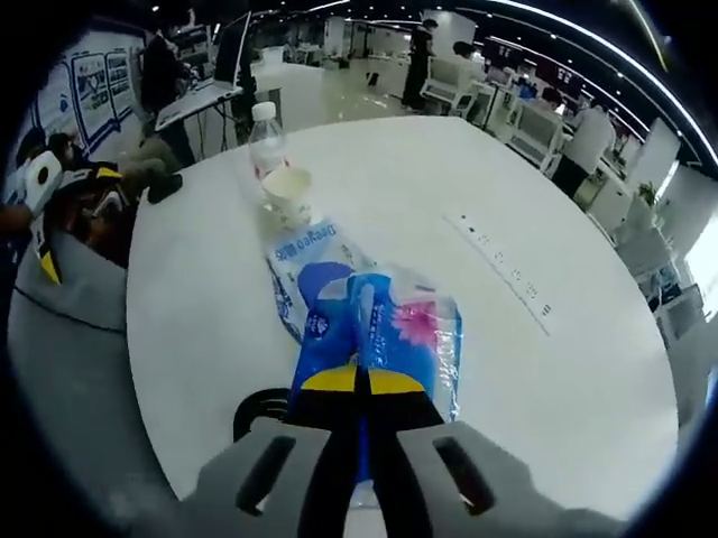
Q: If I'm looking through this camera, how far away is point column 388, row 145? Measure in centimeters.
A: I'd estimate 55.7 centimeters.
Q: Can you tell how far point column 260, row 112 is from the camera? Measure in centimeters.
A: I'd estimate 24.5 centimeters.
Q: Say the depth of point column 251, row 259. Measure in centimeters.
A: I'd estimate 31.3 centimeters.
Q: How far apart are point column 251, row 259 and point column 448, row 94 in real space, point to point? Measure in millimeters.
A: It's about 2858 millimeters.
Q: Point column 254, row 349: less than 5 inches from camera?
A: nope
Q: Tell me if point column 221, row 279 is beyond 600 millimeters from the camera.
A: nope
